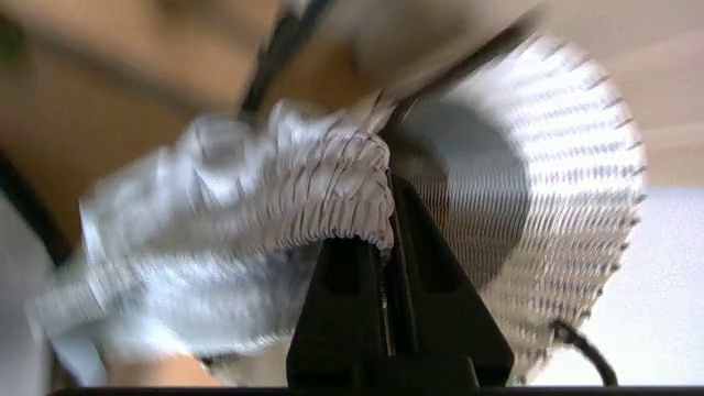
Q: The surface at (52, 22) — depth? Roughly is fine.
A: around 52cm
Q: Find the distance between the surface at (73, 241) and the camera. Roughly is fine.
A: around 56cm
Q: Tell me which of the surface at (631, 216) and the surface at (486, 221) is more distant from the lens.
A: the surface at (486, 221)
Q: Estimate the camera's range to the surface at (47, 118). Roughly is fine.
A: around 53cm
Q: If I'm looking through this camera, how far away is the surface at (80, 86)? Roughly is fine.
A: around 54cm
Q: How far into the scene is the surface at (64, 70), counting from the camera? Roughly is fine.
A: around 53cm
Q: Using depth, how far is the surface at (64, 70) from the surface at (73, 241)? Roughly is fine.
A: around 26cm
Q: Straight-line distance, the surface at (47, 118) to the surface at (52, 22)? Roughly is fine.
A: around 14cm
